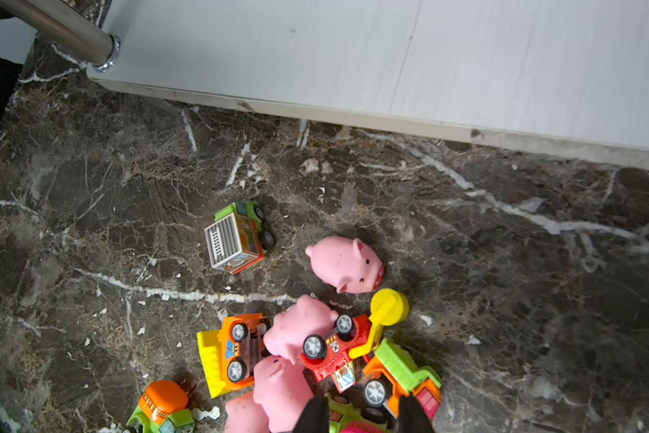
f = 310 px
Input: Fill the blank with left or right so the sentence is correct for the camera view: 'The gripper is not to the ___ of the box truck at x=234, y=235.'
Output: left
Input: To line the red vehicle at x=337, y=354 up horizontally with the box truck at x=234, y=235 in the image, which way should it not slide, left or right?
Output: right
